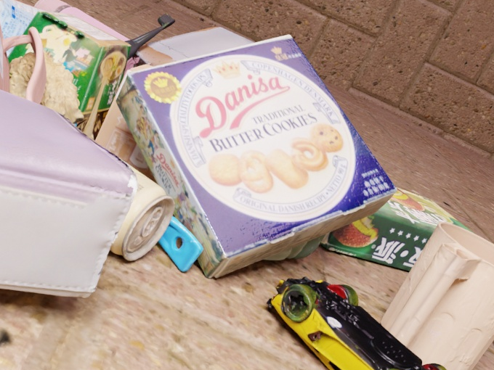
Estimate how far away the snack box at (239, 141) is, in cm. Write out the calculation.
Edges: (203, 54), (308, 255)
Actual span across the view: about 19.5 cm
Span in pixels = sqrt((308 - 203)^2 + (255 - 54)^2) = 227 px
Focal length: about 670 px
Depth = focal length * actual span / span in pixels = 670 * 19.5 / 227 = 57.6 cm
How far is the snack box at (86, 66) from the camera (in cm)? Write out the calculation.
Edges: (28, 27), (125, 72)
Actual span across the view: about 10.9 cm
Span in pixels = sqrt((125 - 28)^2 + (72 - 27)^2) = 107 px
Depth = focal length * actual span / span in pixels = 670 * 10.9 / 107 = 68.3 cm
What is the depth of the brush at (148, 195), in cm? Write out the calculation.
Edges: (44, 54), (186, 272)
Actual span across the view: about 21.9 cm
Span in pixels = sqrt((186 - 44)^2 + (272 - 54)^2) = 260 px
Depth = focal length * actual span / span in pixels = 670 * 21.9 / 260 = 56.4 cm
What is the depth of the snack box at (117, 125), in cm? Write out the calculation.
Edges: (147, 64), (149, 178)
Actual span across the view: about 11.4 cm
Span in pixels = sqrt((149 - 147)^2 + (178 - 64)^2) = 114 px
Depth = focal length * actual span / span in pixels = 670 * 11.4 / 114 = 67.0 cm
